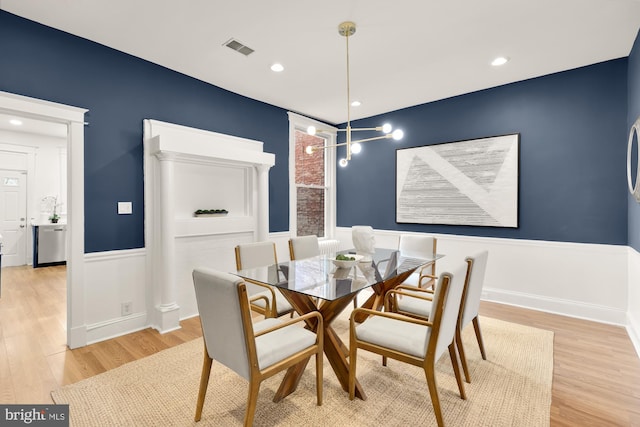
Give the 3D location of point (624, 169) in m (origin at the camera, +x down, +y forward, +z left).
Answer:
(-0.46, 3.22, -3.16)

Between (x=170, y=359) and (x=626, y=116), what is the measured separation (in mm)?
4948

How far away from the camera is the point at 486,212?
158 inches

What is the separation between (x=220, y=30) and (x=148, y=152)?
1417 mm

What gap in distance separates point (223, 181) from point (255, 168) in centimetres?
44

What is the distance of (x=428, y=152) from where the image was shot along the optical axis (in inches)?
177

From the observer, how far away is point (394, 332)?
192 centimetres

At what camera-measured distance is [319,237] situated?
18.3ft

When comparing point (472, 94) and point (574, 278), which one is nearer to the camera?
point (574, 278)

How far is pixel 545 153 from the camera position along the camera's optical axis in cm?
364

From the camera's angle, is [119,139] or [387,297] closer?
[387,297]

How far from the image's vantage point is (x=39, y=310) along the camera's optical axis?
3635mm

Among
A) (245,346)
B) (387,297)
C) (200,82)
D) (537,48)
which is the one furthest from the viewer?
(200,82)

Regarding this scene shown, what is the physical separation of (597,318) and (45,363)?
524cm

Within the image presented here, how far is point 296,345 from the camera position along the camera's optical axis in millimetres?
1798

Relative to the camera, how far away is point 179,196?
3553 millimetres

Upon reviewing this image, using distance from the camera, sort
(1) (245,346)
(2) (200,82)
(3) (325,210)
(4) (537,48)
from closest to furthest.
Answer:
(1) (245,346), (4) (537,48), (2) (200,82), (3) (325,210)

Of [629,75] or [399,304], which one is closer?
[399,304]

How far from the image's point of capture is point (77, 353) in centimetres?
263

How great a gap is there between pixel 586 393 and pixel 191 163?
4.05 metres

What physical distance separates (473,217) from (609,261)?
140 cm

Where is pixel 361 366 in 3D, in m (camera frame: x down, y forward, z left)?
(1.19, 2.42, -0.32)

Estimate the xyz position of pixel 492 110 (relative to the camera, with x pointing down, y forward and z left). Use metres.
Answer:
(-1.32, 3.97, -2.21)
